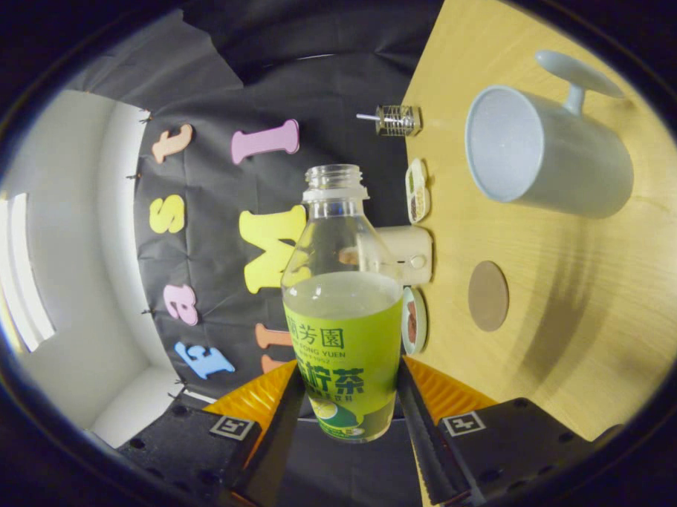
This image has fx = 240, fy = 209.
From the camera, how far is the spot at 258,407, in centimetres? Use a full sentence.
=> In camera coordinates, the spot at 258,407 has a depth of 7.3 cm.
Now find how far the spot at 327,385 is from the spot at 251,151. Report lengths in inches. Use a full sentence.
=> distance from the spot at 251,151 to the spot at 327,385 is roughly 35.2 in
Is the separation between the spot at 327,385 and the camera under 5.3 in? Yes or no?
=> Yes.
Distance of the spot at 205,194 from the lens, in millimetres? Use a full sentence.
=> From where the picture was taken, the spot at 205,194 is about 801 mm away.
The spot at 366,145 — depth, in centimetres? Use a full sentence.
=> The spot at 366,145 lies at roughly 72.9 cm from the camera.
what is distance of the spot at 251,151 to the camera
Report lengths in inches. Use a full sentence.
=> From where the picture was taken, the spot at 251,151 is about 30.1 in away.
